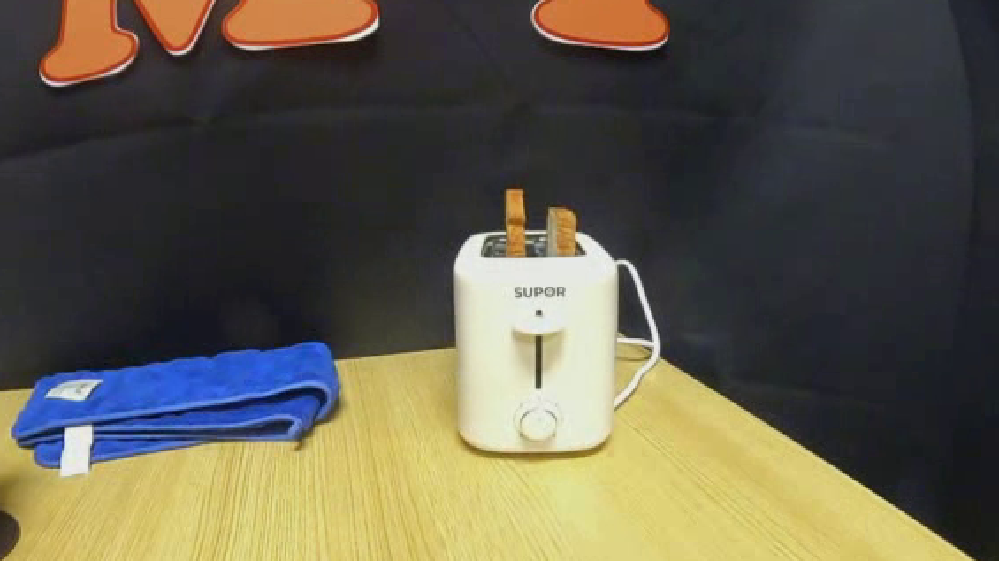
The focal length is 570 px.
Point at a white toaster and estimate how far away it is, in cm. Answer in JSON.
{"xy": [536, 305], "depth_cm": 40.4}
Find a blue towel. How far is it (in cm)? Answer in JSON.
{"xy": [239, 393], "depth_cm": 54.4}
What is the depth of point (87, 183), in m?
0.55
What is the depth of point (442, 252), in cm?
65.7
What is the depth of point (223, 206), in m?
0.60
